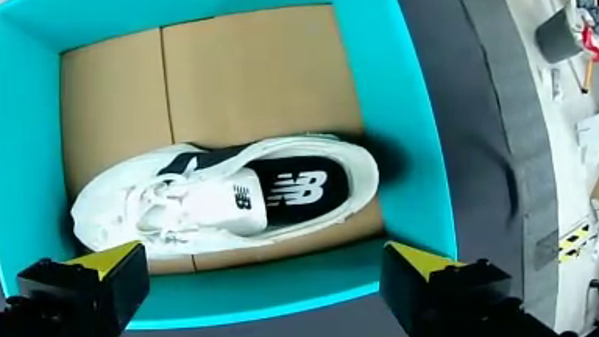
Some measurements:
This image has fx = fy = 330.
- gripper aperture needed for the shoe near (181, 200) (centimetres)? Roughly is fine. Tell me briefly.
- roughly 8cm
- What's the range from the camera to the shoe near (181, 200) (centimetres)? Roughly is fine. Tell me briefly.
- Roughly 26cm.
